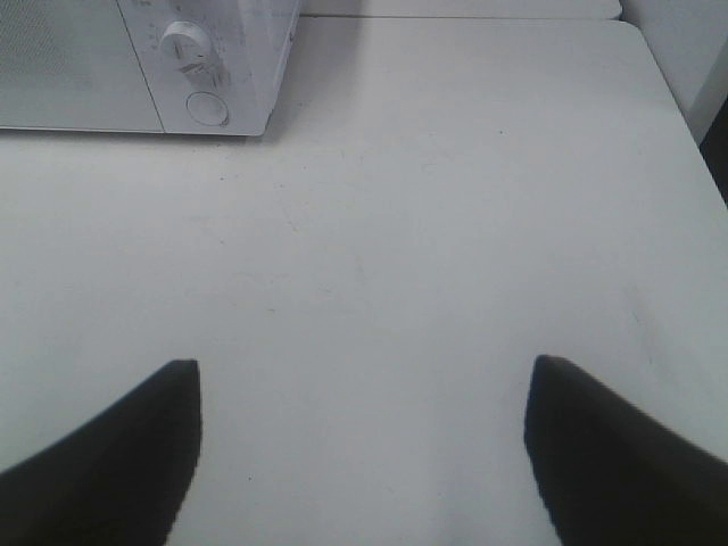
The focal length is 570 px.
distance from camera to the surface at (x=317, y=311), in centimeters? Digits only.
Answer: 41.2
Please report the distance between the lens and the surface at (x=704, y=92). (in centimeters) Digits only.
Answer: 54.0
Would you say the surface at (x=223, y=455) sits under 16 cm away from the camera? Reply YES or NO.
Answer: NO.
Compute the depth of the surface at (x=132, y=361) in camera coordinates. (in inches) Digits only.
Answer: 15.4
